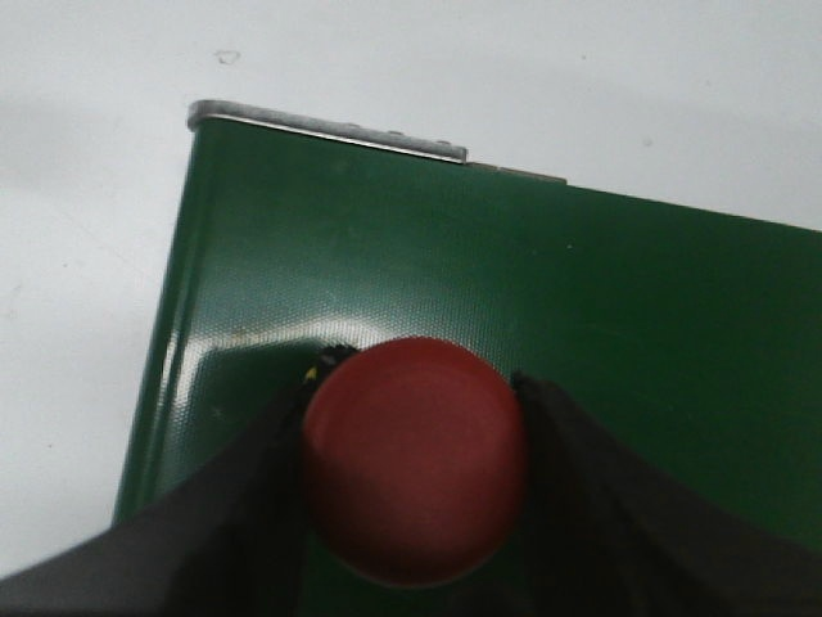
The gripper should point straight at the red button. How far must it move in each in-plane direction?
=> right by 0.001 meters and up by 0.015 meters
